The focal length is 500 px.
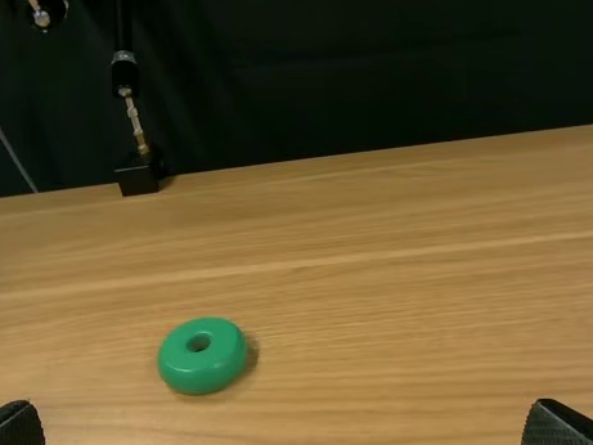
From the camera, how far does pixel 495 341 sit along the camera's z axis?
313mm

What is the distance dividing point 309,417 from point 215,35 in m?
0.531

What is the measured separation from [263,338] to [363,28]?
1.501 ft

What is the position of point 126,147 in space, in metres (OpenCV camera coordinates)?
(-0.248, -0.110, 0.727)

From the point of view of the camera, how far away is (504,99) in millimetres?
680

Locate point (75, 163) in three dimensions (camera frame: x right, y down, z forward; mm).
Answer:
(-332, -88, 742)

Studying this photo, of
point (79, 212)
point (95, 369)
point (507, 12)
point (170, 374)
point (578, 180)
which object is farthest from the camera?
point (507, 12)

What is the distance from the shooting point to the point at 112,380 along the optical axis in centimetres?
32.6

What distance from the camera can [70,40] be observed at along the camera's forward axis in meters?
0.656

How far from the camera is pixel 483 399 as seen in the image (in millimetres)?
275

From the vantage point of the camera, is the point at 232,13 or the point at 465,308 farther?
the point at 232,13

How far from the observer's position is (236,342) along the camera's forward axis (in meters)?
0.315

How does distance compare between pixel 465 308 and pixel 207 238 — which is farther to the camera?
pixel 207 238

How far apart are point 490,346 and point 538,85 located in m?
0.483

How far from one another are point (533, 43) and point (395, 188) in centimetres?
30.2

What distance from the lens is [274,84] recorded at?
684 millimetres

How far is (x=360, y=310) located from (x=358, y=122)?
404 mm

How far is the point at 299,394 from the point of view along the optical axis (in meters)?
0.295

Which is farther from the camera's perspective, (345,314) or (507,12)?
(507,12)

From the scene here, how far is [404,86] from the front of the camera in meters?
0.678

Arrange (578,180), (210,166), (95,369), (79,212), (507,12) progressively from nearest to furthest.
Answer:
(95,369)
(578,180)
(79,212)
(507,12)
(210,166)

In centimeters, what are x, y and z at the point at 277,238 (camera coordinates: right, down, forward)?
(-1.8, 1.5, 46.1)

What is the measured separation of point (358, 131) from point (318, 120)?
0.058 m
